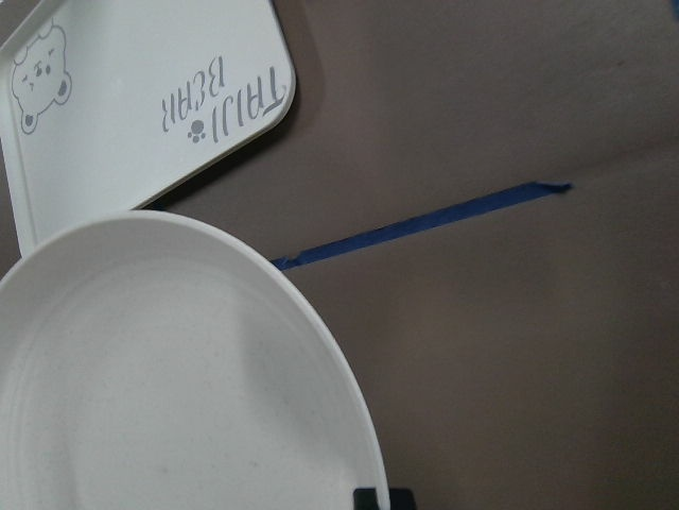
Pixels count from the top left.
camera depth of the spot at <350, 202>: 335mm
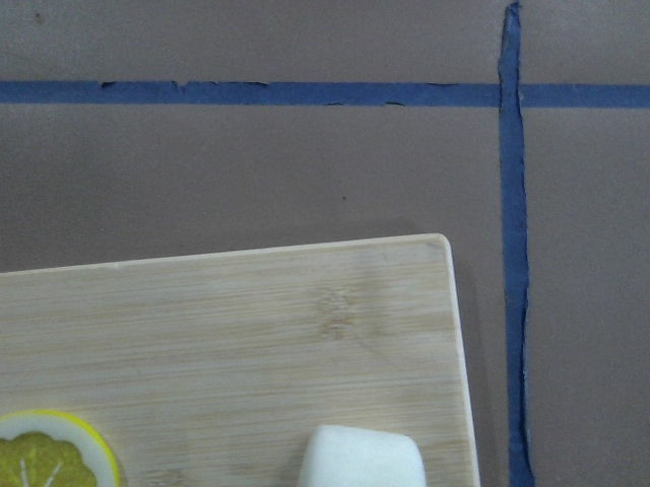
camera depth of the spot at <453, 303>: 167mm
